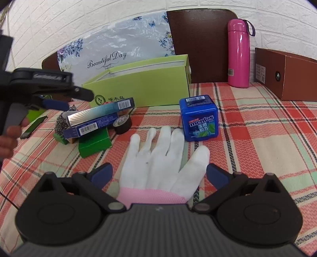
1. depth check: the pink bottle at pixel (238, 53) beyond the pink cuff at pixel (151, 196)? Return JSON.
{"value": true}
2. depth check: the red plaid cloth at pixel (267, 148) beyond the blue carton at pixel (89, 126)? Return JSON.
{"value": false}
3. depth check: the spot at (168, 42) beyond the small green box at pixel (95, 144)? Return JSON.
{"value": true}
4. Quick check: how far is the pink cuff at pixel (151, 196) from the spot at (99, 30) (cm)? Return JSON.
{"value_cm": 53.1}
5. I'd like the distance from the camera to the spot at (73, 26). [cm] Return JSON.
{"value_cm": 41.8}
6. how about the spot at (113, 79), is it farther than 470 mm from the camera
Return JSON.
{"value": false}
